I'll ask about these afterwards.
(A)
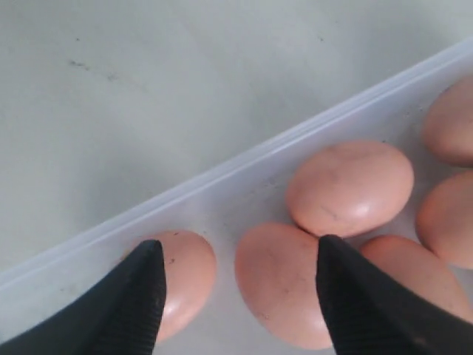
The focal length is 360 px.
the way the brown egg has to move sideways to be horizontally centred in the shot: left.
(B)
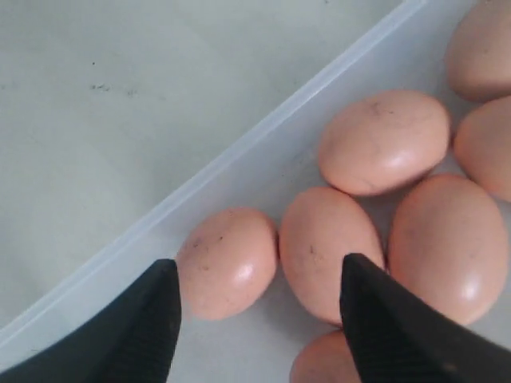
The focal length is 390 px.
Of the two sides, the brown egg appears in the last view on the right.
